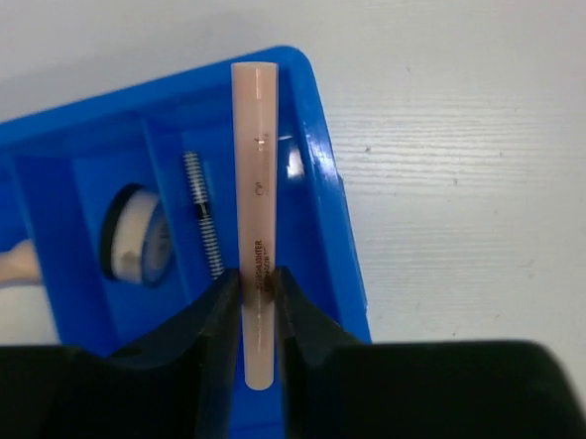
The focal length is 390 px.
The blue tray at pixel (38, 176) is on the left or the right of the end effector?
Left, judging by the image.
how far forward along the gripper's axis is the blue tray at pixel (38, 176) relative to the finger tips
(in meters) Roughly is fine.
About 0.09 meters, forward only.
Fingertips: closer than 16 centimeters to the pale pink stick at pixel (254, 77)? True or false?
true
